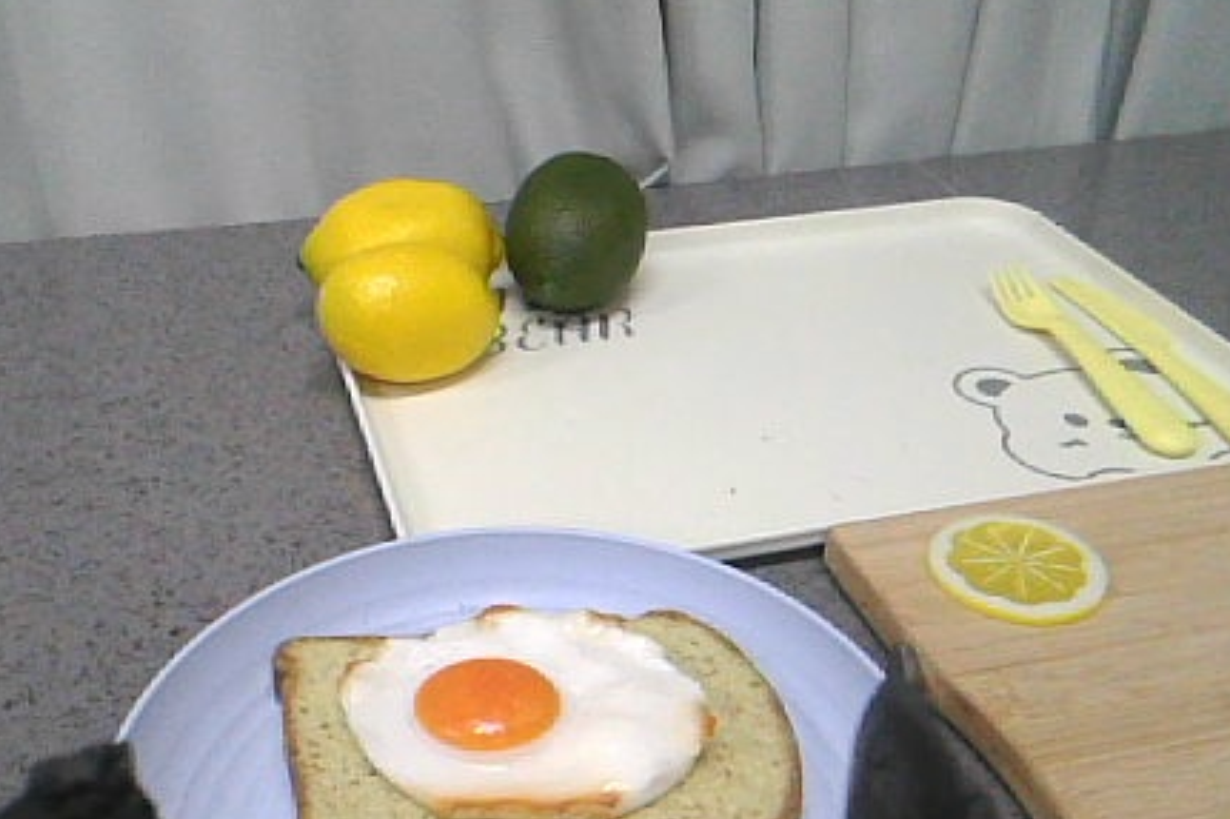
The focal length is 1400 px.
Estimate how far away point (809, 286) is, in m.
0.69
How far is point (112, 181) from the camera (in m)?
0.73
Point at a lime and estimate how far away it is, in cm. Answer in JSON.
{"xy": [577, 204], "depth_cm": 62.9}
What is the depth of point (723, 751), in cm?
39.1
